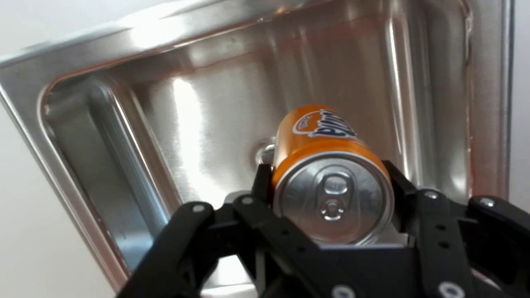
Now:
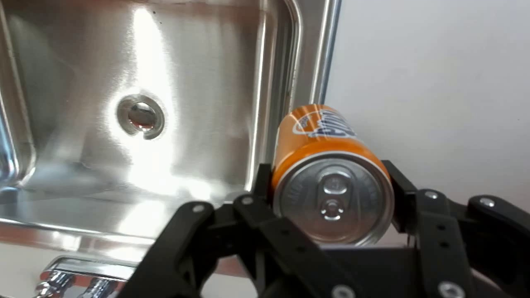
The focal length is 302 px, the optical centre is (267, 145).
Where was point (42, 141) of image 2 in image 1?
hidden
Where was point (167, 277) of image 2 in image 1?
on the gripper
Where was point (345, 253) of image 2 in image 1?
on the gripper
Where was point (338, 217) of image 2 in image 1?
moved
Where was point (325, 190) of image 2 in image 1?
moved
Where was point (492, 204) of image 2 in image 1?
on the gripper
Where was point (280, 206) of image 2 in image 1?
moved
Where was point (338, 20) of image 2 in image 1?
out of view
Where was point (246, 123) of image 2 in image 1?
[389, 128]
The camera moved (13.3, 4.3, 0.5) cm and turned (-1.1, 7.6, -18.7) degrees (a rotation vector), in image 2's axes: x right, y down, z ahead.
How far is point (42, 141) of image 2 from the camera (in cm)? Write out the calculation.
In image 1: hidden, so can't triangulate
Depth by eye ≈ 45.1 cm
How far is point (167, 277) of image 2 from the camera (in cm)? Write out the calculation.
In image 1: it moves with the camera, so can't triangulate
Depth by eye ≈ 8.3 cm
